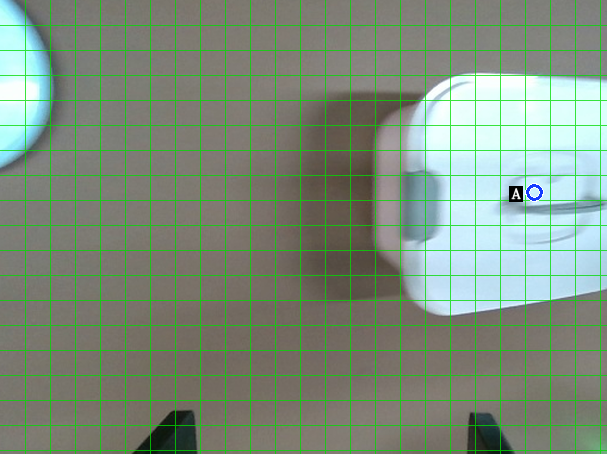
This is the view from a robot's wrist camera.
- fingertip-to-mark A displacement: 19.1 cm to the right, 10.8 cm up and 32.7 cm forward
